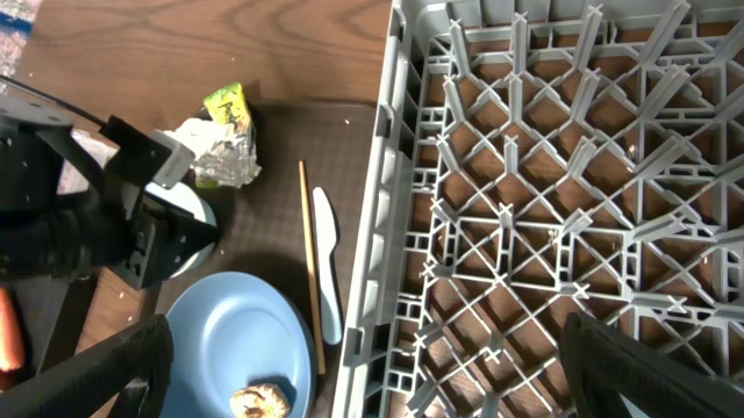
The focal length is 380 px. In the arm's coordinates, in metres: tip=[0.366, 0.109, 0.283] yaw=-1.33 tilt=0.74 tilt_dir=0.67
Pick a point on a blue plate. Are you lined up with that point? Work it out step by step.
Blue plate: pixel (238, 330)
Going straight down, the gripper lands at: (476, 310)
Error right in the image ≈ -0.269 m
Error up in the image ≈ -0.027 m
Image right, in the arm's axes = (cos(yaw), sin(yaw)) = (cos(-1.33), sin(-1.33)) = (0.238, -0.971)
Image up, in the arm's axes = (-sin(yaw), cos(yaw)) = (0.971, 0.238)
Move = error right × image right + error up × image up = -0.269 × (0.238, -0.971) + (-0.027) × (0.971, 0.238) = (-0.090, 0.255) m
Goal = tip + move = (0.366, 0.109) + (-0.090, 0.255) = (0.276, 0.364) m
Distance to move = √((-0.090)² + 0.255²) = 0.270 m
Lined up (within 0.02 m)? 0.270 ≥ 0.02, so no
